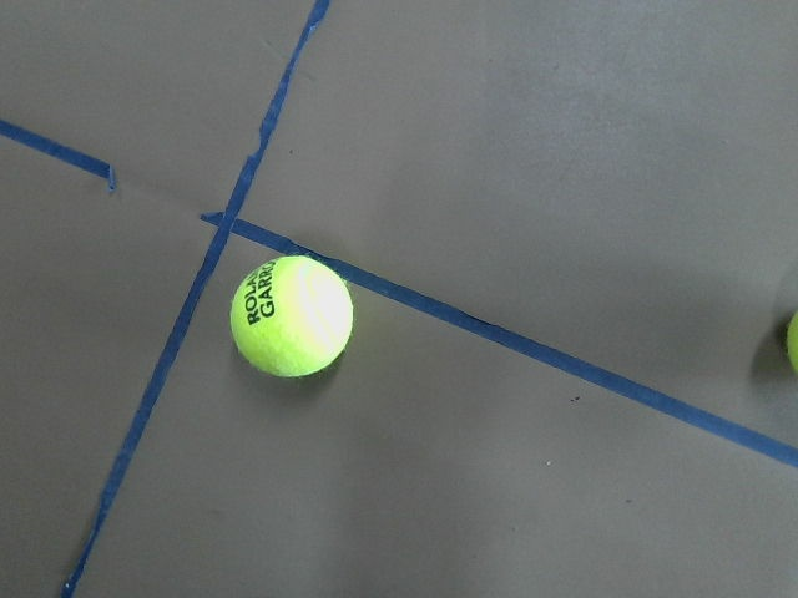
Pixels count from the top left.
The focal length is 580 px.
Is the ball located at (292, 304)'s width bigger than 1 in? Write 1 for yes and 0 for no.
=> 1
